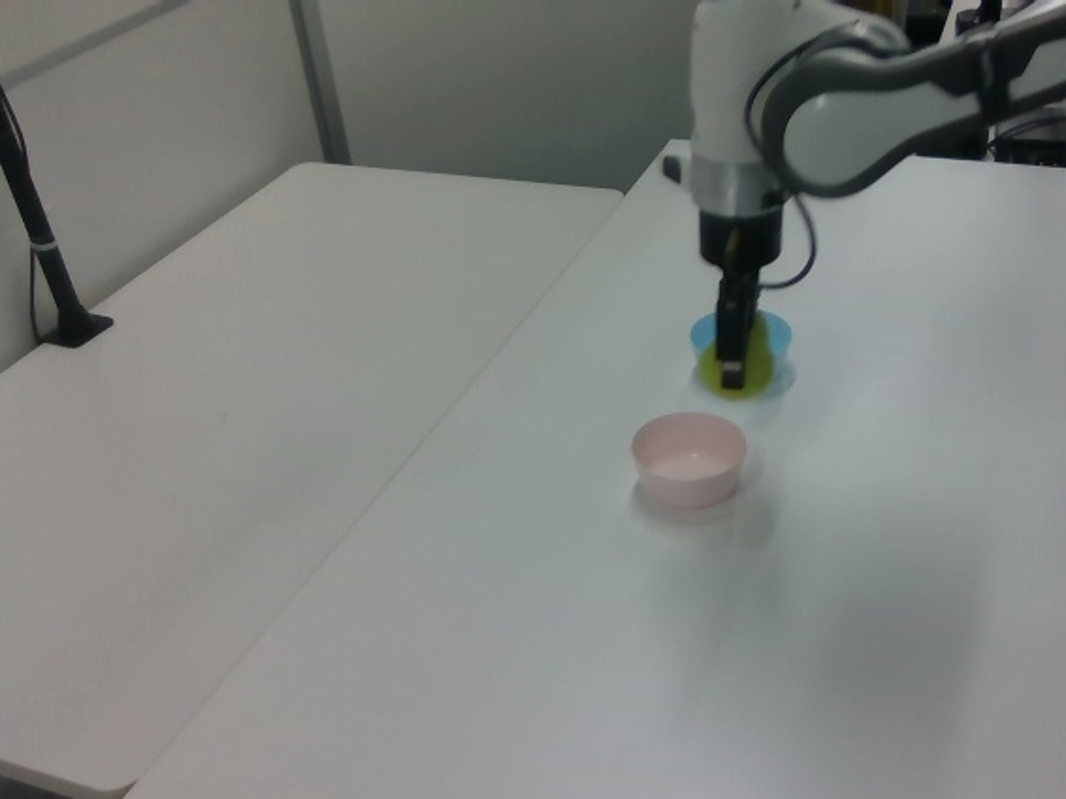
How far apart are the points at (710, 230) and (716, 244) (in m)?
0.01
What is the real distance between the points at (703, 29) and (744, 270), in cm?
20.7
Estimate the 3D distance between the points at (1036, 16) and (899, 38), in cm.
14.4
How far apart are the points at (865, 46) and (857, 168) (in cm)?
10.1
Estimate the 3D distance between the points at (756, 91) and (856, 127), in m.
0.12
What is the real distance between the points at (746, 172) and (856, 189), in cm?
12.0
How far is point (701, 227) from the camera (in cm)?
100.9
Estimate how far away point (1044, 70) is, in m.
0.78
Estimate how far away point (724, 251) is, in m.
1.00
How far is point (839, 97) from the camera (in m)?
0.81
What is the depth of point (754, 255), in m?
1.00
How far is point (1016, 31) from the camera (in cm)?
77.2
